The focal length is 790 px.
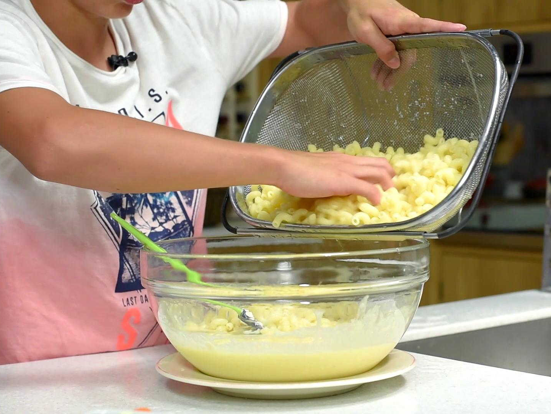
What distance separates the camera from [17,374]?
3.12 ft

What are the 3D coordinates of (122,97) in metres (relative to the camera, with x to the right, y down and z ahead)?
(-0.22, -0.16, 1.18)

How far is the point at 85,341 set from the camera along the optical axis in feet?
3.79

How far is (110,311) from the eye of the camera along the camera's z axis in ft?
3.82

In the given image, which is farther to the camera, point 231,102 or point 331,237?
point 231,102

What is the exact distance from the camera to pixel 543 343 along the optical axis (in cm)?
128

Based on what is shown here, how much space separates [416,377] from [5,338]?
1.99ft

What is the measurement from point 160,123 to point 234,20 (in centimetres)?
24

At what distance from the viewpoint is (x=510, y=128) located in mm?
2786

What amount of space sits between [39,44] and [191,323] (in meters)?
0.47

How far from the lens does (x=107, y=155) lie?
2.82 ft

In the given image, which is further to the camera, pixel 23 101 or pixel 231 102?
pixel 231 102

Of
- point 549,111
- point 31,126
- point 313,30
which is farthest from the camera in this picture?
point 549,111

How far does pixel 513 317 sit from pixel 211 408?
2.08 feet

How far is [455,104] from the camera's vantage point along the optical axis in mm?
1030

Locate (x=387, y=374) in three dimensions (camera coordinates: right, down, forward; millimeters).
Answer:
(115, 172, 812)

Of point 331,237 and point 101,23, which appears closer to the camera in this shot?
point 331,237

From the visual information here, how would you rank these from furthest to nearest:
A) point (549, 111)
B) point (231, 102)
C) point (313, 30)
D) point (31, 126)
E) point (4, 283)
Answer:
point (231, 102) → point (549, 111) → point (313, 30) → point (4, 283) → point (31, 126)

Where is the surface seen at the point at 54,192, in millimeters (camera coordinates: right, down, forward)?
(-310, -20, 1127)

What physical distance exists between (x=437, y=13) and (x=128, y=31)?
201 centimetres

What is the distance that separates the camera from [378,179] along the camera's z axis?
91 centimetres

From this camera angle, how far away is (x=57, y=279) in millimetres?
1149

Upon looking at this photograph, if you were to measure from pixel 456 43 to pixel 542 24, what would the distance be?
1.88 m
